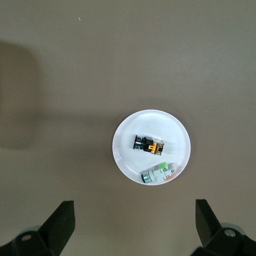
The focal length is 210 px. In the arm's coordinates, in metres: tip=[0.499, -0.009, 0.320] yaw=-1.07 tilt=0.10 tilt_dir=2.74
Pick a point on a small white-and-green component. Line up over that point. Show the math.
Small white-and-green component: at (158, 173)
Where the gripper would land: (153, 129)
Error right in the image ~ 0.012 m
Error up in the image ~ -0.099 m
Image right, in the arm's axes = (cos(yaw), sin(yaw)) = (cos(-1.07), sin(-1.07)) = (0.480, -0.877)
Image up, in the arm's axes = (-sin(yaw), cos(yaw)) = (0.877, 0.480)
Move = error right * image right + error up * image up = 0.012 * (0.480, -0.877) + (-0.099) * (0.877, 0.480) = (-0.081, -0.058) m
New position = tip + move = (0.499, -0.009) + (-0.081, -0.058) = (0.418, -0.067) m
Distance to move = sqrt((-0.081)**2 + (-0.058)**2) = 0.100 m
Lined up before moving (within 0.02 m)? 0.100 >= 0.02, so no
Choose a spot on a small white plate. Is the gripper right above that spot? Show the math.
Small white plate: at (174, 137)
Where the gripper would land: (153, 129)
Error right in the image ~ 0.050 m
Error up in the image ~ -0.018 m
Image right, in the arm's axes = (cos(yaw), sin(yaw)) = (cos(-1.07), sin(-1.07)) = (0.480, -0.877)
Image up, in the arm's axes = (-sin(yaw), cos(yaw)) = (0.877, 0.480)
Move = error right * image right + error up * image up = 0.050 * (0.480, -0.877) + (-0.018) * (0.877, 0.480) = (0.008, -0.052) m
New position = tip + move = (0.499, -0.009) + (0.008, -0.052) = (0.507, -0.061) m
Distance to move = sqrt(0.008**2 + (-0.052)**2) = 0.053 m
Lined up (within 0.02 m)? 0.053 >= 0.02, so no
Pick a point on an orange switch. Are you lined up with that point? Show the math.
Orange switch: at (149, 144)
Where the gripper would land: (153, 129)
Error right in the image ~ -0.008 m
Error up in the image ~ -0.029 m
Image right, in the arm's axes = (cos(yaw), sin(yaw)) = (cos(-1.07), sin(-1.07)) = (0.480, -0.877)
Image up, in the arm's axes = (-sin(yaw), cos(yaw)) = (0.877, 0.480)
Move = error right * image right + error up * image up = -0.008 * (0.480, -0.877) + (-0.029) * (0.877, 0.480) = (-0.029, -0.007) m
New position = tip + move = (0.499, -0.009) + (-0.029, -0.007) = (0.470, -0.016) m
Distance to move = sqrt((-0.029)**2 + (-0.007)**2) = 0.030 m
Lined up (within 0.02 m)? 0.030 >= 0.02, so no
